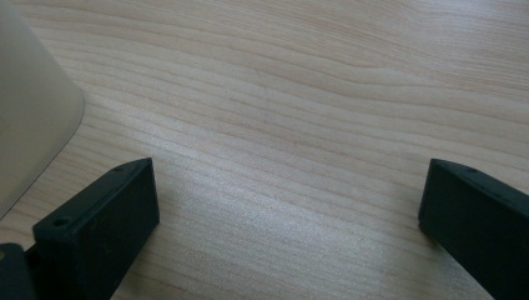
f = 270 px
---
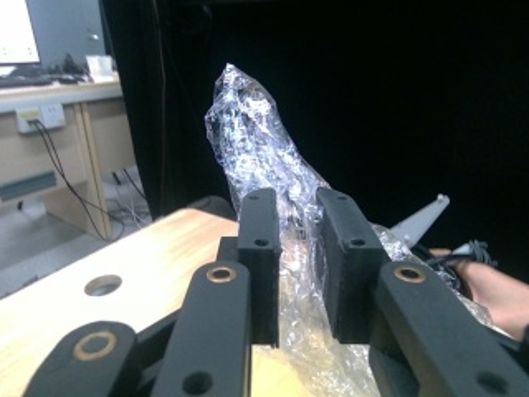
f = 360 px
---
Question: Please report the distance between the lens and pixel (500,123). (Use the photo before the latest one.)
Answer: ~5.0 in.

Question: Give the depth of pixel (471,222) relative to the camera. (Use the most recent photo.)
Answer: ~38.7 in.

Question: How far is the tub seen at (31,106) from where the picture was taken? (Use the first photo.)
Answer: ~4.0 in.

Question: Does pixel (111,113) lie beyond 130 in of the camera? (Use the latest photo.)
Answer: No.

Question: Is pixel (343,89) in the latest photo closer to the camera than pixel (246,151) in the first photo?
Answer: No.

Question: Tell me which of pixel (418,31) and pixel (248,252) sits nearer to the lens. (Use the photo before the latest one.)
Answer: Pixel (248,252).

